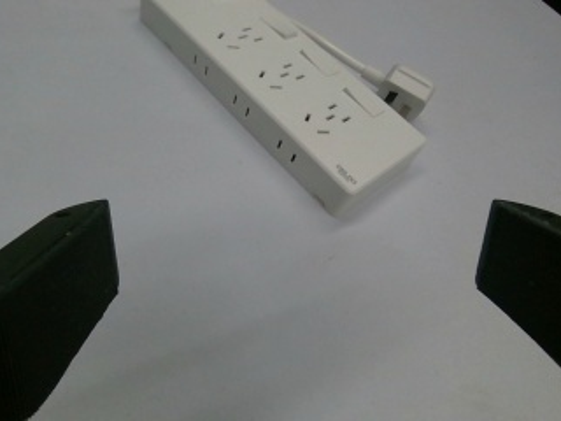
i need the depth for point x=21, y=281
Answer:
6.0 cm.
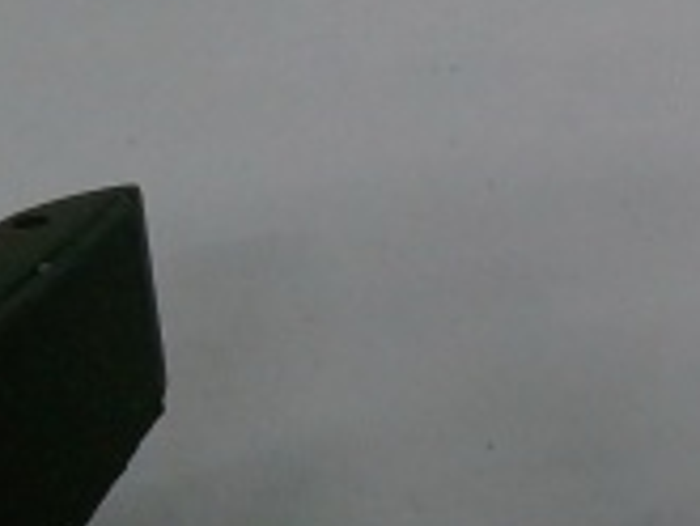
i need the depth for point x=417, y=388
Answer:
12.6 cm.
